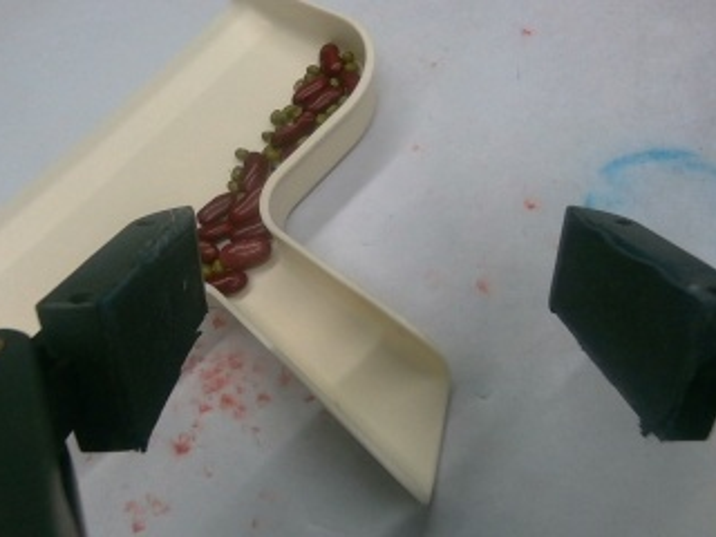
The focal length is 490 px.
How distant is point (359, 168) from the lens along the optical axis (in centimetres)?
16.1

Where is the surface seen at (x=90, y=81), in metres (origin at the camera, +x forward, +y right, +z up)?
(0.216, -0.120, 0.084)

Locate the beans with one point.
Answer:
(265, 168)

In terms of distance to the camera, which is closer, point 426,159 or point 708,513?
point 708,513

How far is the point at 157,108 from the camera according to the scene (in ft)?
0.646

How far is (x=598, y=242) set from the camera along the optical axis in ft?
0.282

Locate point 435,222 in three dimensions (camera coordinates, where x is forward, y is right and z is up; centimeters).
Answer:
(14.6, 2.3, 1.4)

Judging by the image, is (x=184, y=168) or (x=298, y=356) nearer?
(x=298, y=356)

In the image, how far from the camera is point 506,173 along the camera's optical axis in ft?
0.485

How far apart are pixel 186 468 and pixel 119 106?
0.154 m

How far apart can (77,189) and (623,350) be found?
192 mm

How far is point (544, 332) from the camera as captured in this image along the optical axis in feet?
0.408

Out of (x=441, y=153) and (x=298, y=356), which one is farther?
(x=441, y=153)

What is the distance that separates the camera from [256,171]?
6.39 inches

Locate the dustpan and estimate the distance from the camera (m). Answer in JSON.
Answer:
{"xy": [104, 202], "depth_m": 0.180}

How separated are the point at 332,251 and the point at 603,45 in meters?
0.114

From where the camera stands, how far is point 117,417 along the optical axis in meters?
0.072

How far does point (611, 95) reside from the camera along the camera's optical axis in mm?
152

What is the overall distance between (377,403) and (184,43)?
18.0cm
